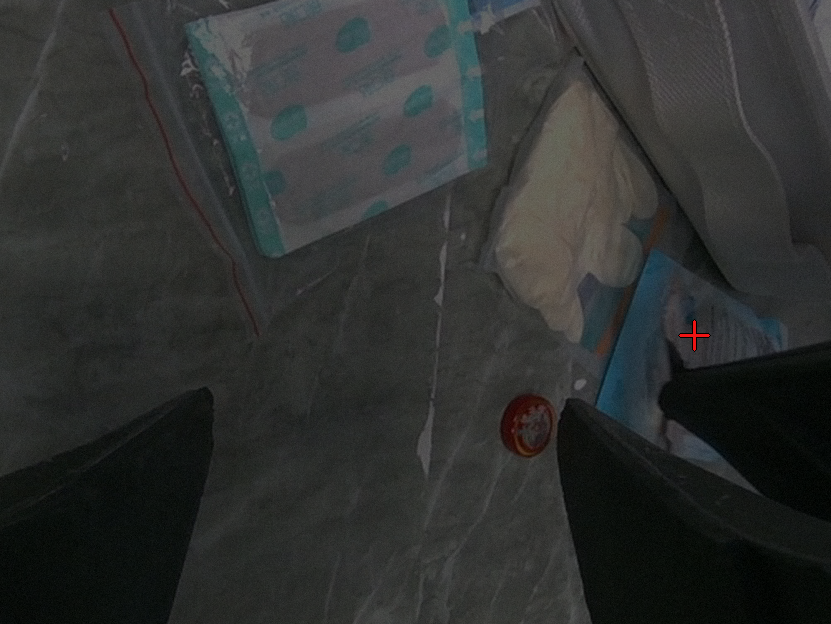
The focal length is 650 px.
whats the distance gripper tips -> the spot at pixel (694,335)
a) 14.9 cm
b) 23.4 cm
b
